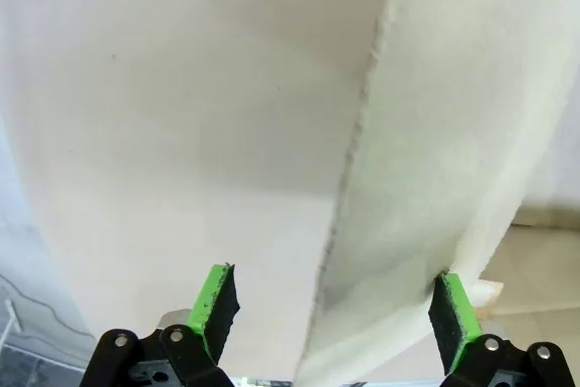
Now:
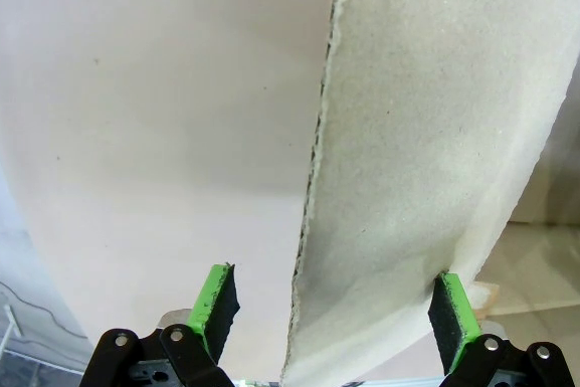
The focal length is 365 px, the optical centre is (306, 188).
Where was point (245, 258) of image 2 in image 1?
[248, 257]
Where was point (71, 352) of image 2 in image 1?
[72, 349]
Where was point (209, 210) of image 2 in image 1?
[219, 208]
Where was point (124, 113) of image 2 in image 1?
[137, 110]
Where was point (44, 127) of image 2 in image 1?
[57, 122]
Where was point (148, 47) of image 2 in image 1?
[163, 47]
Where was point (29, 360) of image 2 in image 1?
[29, 355]
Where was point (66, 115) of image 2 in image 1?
[80, 111]
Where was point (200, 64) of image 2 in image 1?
[215, 65]
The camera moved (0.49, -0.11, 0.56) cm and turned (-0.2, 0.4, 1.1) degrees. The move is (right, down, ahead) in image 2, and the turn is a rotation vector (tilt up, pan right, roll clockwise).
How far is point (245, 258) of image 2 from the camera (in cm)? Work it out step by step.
In image 1: (248, 257)
Lens distortion: small
Without the rotation = (248, 257) rotated by (0.2, -0.4, -1.1) degrees = (247, 257)
Disparity in x = 247 - 245 = 2 px, too small to triangulate
Depth ≈ 31.8 cm
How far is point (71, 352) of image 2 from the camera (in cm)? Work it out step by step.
In image 1: (72, 349)
Lens distortion: too large to triangulate
Depth ≈ 217.9 cm
